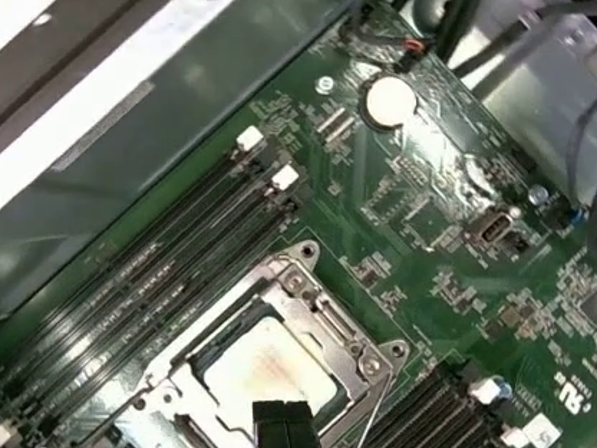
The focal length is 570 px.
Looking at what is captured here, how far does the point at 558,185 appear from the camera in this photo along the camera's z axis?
258 mm

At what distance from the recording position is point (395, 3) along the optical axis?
254mm

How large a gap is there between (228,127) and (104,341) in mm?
102

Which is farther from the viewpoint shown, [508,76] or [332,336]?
[508,76]

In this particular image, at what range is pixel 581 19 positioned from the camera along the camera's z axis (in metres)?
0.255

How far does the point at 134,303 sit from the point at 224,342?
40 millimetres

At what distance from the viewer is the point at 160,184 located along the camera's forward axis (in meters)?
0.226

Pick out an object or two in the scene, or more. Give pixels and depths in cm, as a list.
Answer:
- metal-framed socket (266, 345): 23.0 cm
- grey metal case (155, 62): 8.6 cm
- round coin battery (385, 99): 23.6 cm
- green circuit board (468, 269): 24.6 cm

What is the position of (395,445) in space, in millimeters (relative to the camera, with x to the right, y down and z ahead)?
(39, 90, 239)

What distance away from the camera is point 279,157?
22.1cm

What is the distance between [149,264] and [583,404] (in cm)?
19.0

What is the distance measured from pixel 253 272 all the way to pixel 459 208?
0.090m

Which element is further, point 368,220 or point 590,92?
point 590,92

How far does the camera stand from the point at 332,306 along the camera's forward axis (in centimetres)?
23.4

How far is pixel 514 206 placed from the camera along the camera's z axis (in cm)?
24.7

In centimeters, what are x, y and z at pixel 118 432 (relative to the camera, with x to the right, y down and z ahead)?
(-7.4, 8.6, 23.2)

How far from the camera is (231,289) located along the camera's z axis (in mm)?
234
